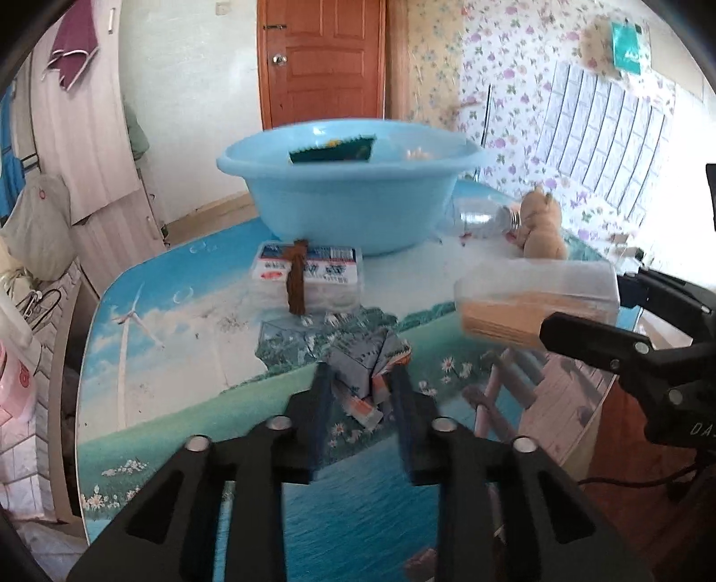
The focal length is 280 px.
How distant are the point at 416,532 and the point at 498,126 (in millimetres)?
1619

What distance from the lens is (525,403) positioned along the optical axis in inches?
5.02

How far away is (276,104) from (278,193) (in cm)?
152.1

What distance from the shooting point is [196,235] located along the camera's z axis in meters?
1.265

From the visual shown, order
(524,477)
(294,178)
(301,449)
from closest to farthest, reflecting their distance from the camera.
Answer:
(524,477) → (301,449) → (294,178)

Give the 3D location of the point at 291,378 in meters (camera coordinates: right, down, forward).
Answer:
(-0.038, 0.044, 0.146)

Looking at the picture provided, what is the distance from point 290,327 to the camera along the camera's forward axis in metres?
0.173

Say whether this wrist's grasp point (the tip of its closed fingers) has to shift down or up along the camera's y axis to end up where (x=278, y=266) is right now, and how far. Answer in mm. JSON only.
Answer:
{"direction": "up", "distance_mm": 55}

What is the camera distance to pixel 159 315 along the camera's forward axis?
0.180 metres

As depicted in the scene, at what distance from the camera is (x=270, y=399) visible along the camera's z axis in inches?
5.36

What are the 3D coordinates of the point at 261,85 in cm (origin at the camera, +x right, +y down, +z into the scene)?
(-53.3, -115.4, 108.7)

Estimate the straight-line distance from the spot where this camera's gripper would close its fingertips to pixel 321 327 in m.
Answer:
0.051

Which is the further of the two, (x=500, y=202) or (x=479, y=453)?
(x=500, y=202)

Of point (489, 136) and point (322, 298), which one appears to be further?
point (489, 136)

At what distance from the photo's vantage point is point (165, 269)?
0.227 meters

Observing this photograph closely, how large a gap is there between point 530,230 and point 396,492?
0.232 meters

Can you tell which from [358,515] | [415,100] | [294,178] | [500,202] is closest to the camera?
[358,515]

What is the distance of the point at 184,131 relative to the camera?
1.007 metres

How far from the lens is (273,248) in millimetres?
183

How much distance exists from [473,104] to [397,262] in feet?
5.035

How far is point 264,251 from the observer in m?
0.181

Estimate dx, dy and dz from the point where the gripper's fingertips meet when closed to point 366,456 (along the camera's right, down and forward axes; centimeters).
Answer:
(0.3, 3.9, -1.7)

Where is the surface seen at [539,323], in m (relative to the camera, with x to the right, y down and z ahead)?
(0.072, 0.010, 0.093)

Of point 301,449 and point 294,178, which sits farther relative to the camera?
point 294,178

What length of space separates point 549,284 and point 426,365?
0.266 feet

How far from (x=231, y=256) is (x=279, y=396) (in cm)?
15.4

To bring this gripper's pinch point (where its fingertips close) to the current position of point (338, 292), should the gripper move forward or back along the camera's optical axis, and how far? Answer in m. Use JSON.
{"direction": "forward", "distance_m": 0.033}
